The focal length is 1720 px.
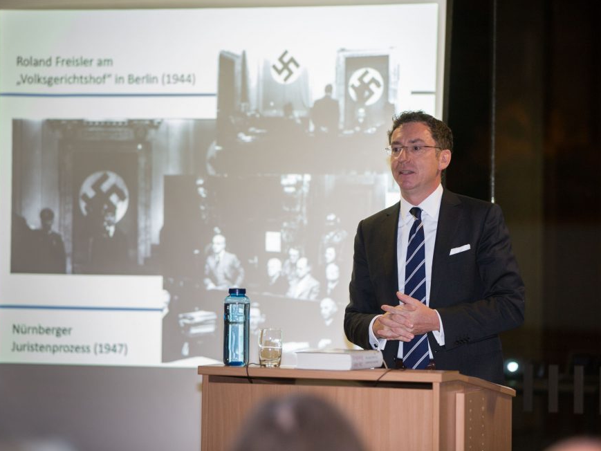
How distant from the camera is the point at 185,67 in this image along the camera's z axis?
10.0 metres

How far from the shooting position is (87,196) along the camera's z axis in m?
10.1

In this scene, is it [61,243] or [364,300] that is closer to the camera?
[364,300]

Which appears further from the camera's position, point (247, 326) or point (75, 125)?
point (75, 125)

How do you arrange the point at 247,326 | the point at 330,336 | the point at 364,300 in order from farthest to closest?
the point at 330,336 > the point at 364,300 > the point at 247,326

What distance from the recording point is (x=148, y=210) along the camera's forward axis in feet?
33.0

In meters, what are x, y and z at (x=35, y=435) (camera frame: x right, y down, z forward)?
(-1.54, 1.22, 10.06)

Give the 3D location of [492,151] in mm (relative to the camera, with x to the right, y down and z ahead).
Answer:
(1122, -432, 10088)

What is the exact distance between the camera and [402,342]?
6716 millimetres

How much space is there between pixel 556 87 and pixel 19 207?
323cm

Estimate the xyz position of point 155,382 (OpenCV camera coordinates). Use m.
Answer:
(-0.84, 0.91, 10.00)

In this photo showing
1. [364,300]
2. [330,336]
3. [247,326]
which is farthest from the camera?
[330,336]

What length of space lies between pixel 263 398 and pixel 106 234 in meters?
4.87

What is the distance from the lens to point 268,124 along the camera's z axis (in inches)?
391

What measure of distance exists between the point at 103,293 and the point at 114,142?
2.94 ft

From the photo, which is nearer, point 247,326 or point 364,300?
point 247,326

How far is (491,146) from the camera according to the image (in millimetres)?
10088

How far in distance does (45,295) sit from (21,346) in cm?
34

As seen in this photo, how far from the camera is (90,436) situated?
10116 millimetres

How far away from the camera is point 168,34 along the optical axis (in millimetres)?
10071

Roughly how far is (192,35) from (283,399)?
8.11 meters

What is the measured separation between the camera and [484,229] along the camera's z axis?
6732 mm

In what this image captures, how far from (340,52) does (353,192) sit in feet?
2.62
